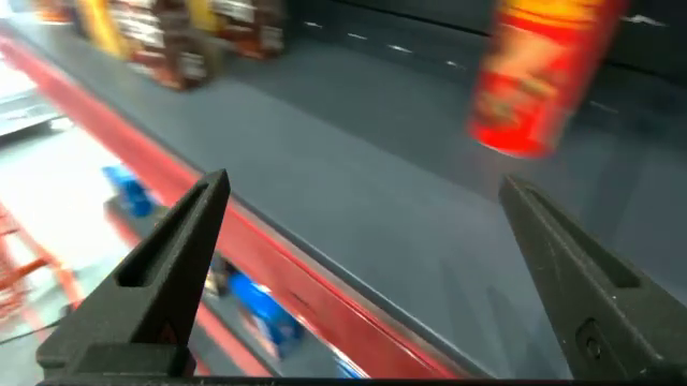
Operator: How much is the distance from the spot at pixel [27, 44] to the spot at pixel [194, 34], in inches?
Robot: approximately 11.6 inches
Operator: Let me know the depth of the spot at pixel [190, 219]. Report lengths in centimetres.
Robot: approximately 9.4 centimetres
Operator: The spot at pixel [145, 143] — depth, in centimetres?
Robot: approximately 30.9 centimetres
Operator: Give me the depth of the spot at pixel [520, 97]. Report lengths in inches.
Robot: approximately 10.4 inches
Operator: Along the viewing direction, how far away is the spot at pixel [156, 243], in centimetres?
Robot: approximately 8.7 centimetres
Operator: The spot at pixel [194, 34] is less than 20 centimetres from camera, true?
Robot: no
